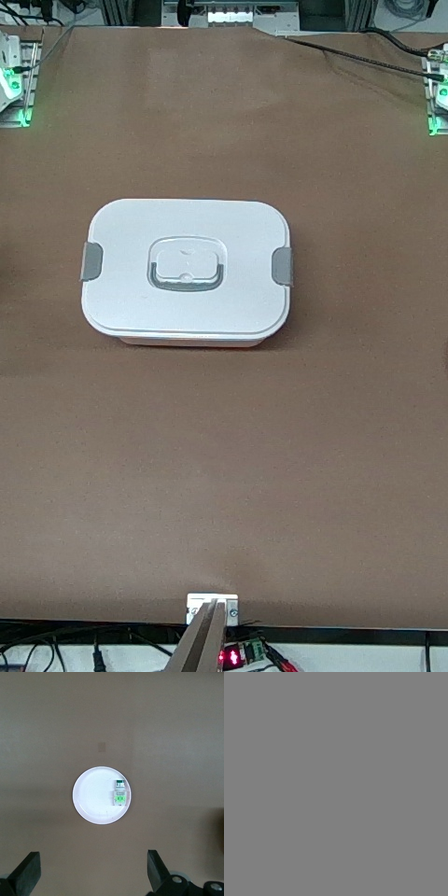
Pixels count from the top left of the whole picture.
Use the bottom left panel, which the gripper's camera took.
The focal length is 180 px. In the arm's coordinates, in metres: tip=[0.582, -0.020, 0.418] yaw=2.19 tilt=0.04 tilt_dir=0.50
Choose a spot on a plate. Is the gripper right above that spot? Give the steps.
Plate: pixel (94, 798)
Spot straight below the gripper: (104, 789)
Error right in the picture ≈ -0.033 m
Error up in the picture ≈ -0.028 m
Picture right, in the arm's axes = (cos(yaw), sin(yaw)) = (cos(2.19), sin(2.19)) = (-0.580, 0.814)
Picture up, in the arm's axes = (-sin(yaw), cos(yaw)) = (-0.814, -0.580)
Move = error right · picture right + error up · picture up = -0.033 · (-0.580, 0.814) + (-0.028) · (-0.814, -0.580) = (0.042, -0.011) m
Goal = tip + move = (0.582, -0.020) + (0.042, -0.011) = (0.624, -0.031) m
Distance to move = √(0.042² + (-0.011)²) = 0.043 m
Lined up (within 0.02 m)? 0.043 ≥ 0.02, so no
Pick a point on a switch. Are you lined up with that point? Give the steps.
Switch: pixel (120, 795)
Spot straight below the gripper: (104, 789)
Error right in the picture ≈ 0.051 m
Error up in the picture ≈ -0.015 m
Picture right, in the arm's axes = (cos(yaw), sin(yaw)) = (cos(2.19), sin(2.19)) = (-0.580, 0.814)
Picture up, in the arm's axes = (-sin(yaw), cos(yaw)) = (-0.814, -0.580)
Move = error right · picture right + error up · picture up = 0.051 · (-0.580, 0.814) + (-0.015) · (-0.814, -0.580) = (-0.017, 0.050) m
Goal = tip + move = (0.582, -0.020) + (-0.017, 0.050) = (0.565, 0.030) m
Distance to move = √((-0.017)² + 0.050²) = 0.053 m
Lined up (within 0.02 m)? 0.053 ≥ 0.02, so no
